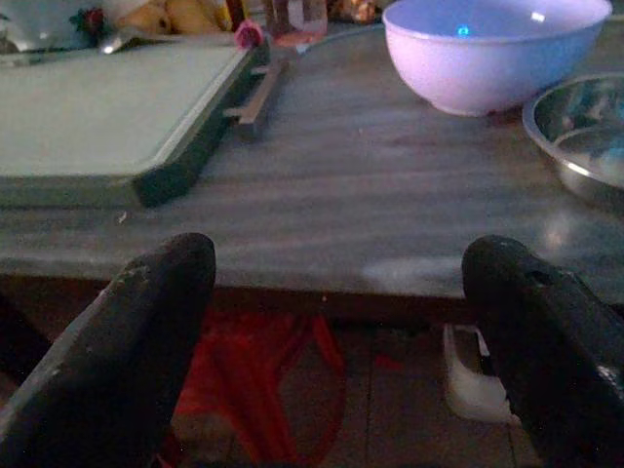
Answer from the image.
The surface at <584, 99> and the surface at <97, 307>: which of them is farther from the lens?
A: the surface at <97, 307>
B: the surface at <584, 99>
B
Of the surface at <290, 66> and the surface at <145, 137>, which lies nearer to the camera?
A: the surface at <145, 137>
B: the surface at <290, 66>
A
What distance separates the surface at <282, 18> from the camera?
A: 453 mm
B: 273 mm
A
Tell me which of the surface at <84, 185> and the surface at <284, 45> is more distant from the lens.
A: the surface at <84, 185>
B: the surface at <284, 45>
B
